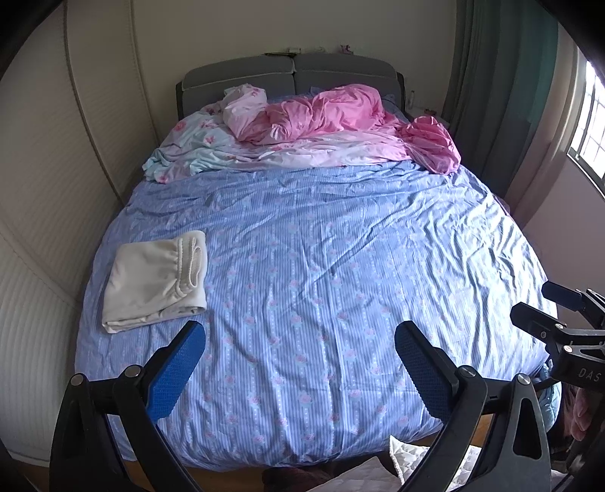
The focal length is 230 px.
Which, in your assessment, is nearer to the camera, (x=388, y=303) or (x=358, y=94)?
(x=388, y=303)

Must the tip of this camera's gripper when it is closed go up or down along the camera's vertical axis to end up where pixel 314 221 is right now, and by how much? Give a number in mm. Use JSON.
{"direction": "up", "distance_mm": 136}

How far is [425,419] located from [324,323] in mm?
343

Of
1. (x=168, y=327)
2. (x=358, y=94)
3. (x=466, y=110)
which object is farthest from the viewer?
(x=466, y=110)

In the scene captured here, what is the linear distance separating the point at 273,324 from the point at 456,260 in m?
0.56

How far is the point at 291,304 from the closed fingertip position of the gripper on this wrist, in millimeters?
400

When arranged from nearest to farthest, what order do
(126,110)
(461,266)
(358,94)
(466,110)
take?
1. (461,266)
2. (358,94)
3. (126,110)
4. (466,110)

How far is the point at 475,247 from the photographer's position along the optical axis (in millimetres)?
613

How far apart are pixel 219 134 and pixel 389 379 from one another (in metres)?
1.13

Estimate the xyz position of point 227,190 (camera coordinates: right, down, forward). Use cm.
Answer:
(-24.1, -21.9, 72.4)

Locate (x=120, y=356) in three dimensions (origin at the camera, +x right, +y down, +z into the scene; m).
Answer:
(-0.465, 0.260, 0.427)

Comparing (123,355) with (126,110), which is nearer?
(123,355)

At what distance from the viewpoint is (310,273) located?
566 millimetres

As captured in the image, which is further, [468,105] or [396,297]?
[468,105]

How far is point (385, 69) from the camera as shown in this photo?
4.618 ft

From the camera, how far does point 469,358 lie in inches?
16.56

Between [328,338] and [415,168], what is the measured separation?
0.81 m

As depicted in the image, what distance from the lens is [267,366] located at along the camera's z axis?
1.439ft

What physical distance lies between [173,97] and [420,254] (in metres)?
2.32

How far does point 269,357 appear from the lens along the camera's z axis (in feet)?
1.48

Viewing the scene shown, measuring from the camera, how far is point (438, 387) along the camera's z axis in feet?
0.21

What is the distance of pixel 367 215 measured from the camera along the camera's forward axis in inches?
26.76

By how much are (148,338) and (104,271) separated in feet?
1.09

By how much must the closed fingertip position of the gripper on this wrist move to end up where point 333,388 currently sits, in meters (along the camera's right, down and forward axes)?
(0.070, 0.234, 0.283)

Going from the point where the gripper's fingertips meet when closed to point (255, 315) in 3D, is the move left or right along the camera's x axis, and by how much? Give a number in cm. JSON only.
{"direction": "left", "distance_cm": 9.8}

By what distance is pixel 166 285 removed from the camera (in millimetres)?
482

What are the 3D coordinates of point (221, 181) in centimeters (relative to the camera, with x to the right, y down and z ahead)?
(-28.6, -27.6, 78.6)
